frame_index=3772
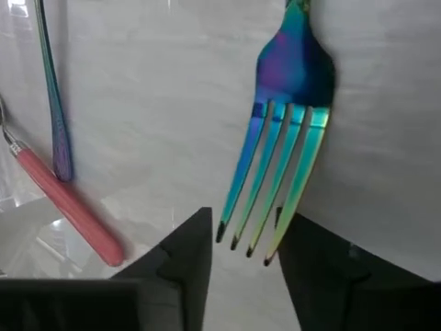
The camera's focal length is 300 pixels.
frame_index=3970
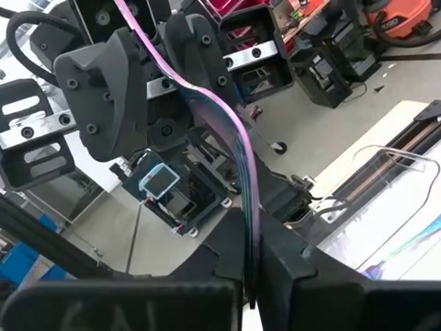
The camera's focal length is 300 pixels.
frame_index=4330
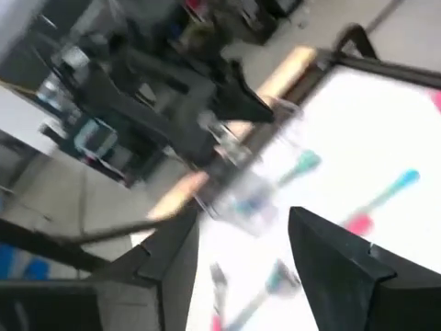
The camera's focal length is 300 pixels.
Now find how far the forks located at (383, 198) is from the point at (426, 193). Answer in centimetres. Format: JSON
{"answer_cm": 5.5}
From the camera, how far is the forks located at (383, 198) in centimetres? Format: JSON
{"answer_cm": 45.7}
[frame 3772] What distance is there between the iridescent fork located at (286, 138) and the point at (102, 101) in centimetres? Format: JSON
{"answer_cm": 9.7}
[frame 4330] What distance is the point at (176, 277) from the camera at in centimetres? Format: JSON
{"answer_cm": 7.1}
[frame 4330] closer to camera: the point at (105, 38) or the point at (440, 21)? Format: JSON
{"answer": "point at (105, 38)"}
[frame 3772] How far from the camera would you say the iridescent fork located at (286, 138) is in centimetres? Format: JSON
{"answer_cm": 8.7}
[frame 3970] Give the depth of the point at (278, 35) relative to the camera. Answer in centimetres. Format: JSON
{"answer_cm": 19.2}
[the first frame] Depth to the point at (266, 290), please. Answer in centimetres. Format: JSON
{"answer_cm": 12.4}
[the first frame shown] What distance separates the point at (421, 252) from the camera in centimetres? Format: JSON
{"answer_cm": 8.6}
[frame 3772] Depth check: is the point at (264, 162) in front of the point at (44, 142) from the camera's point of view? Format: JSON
{"answer": true}
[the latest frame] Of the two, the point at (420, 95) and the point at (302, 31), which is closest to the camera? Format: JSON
{"answer": "point at (420, 95)"}
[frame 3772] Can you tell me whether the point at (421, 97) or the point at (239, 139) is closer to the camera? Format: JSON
{"answer": "point at (421, 97)"}
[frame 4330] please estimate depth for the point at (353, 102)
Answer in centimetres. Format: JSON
{"answer_cm": 59.5}
